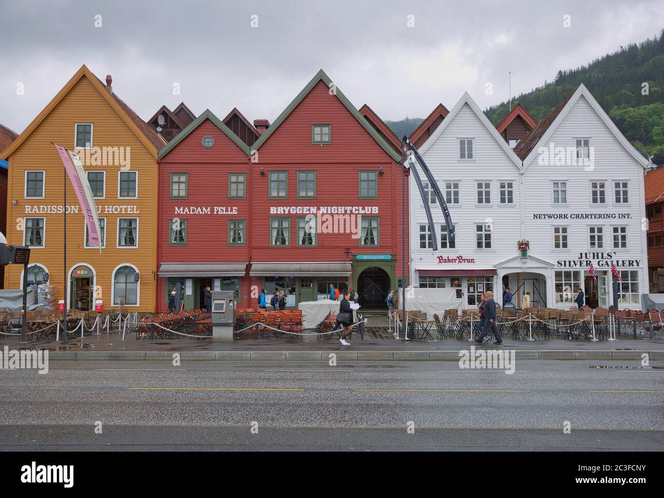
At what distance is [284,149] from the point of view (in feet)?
108

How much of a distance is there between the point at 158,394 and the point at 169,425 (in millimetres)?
2668

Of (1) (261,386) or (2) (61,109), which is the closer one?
(1) (261,386)

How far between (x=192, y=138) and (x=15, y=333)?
54.7 ft

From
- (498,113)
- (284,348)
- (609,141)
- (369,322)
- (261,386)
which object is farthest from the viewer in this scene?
(498,113)

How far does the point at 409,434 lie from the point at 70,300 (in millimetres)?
29814

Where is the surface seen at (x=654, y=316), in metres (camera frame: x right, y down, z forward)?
(13.20, 2.78, 20.78)

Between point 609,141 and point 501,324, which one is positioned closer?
point 501,324

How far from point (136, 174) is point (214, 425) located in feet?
92.8

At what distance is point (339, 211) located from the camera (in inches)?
1282

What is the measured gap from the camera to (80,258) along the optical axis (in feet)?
104

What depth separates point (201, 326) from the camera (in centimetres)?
2175

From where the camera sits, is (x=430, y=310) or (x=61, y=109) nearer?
(x=430, y=310)

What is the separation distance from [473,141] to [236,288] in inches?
708

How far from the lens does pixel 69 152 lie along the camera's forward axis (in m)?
26.3

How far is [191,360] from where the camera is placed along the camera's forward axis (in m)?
15.5

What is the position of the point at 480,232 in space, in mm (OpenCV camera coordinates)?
(9538, -1054, 32694)

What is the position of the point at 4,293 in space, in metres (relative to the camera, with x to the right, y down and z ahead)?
(-16.78, 2.26, 26.17)

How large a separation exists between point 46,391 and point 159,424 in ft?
13.7

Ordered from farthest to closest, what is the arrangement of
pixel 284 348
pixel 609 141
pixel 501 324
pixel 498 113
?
1. pixel 498 113
2. pixel 609 141
3. pixel 501 324
4. pixel 284 348

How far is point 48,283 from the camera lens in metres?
31.1

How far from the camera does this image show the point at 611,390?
33.0ft

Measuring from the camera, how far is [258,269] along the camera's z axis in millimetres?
31449
